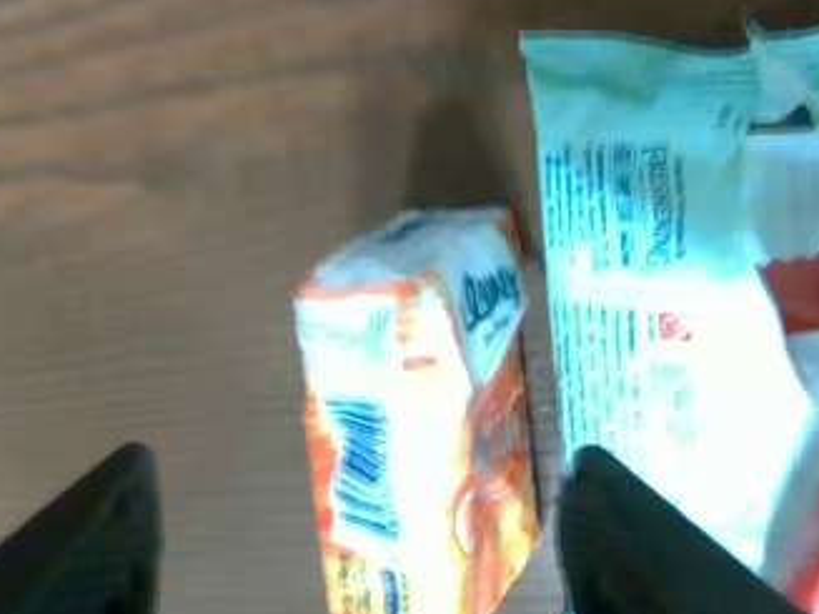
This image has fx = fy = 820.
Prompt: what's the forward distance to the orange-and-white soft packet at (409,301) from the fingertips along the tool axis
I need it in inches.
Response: 1.2 in

